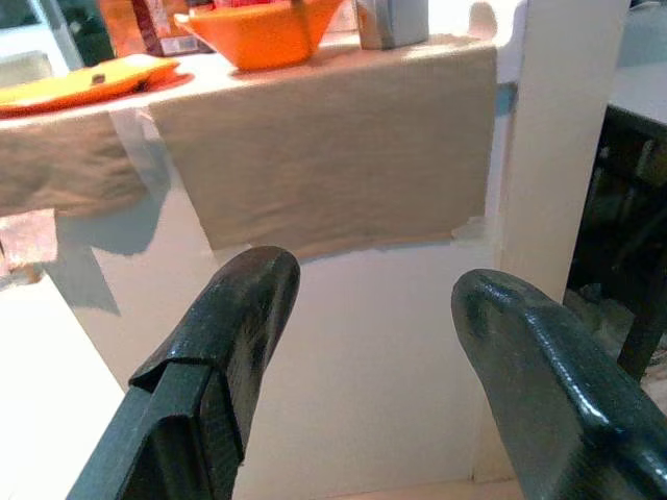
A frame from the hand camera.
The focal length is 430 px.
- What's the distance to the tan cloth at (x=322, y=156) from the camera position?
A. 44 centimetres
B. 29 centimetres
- A
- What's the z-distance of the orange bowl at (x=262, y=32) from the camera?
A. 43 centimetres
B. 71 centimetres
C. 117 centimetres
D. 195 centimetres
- A
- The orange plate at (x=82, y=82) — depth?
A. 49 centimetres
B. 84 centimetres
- A
